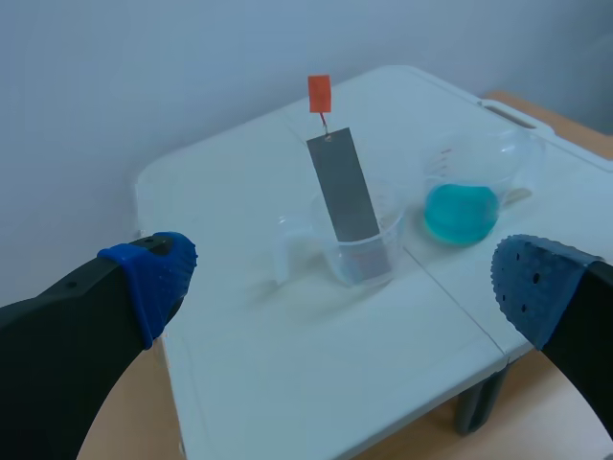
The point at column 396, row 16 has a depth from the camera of 30.1 inches.
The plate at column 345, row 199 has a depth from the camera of 14.9 inches.
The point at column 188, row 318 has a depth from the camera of 15.8 inches.
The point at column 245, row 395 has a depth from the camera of 13.1 inches.
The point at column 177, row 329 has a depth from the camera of 15.5 inches.
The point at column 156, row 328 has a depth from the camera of 3.8 inches.
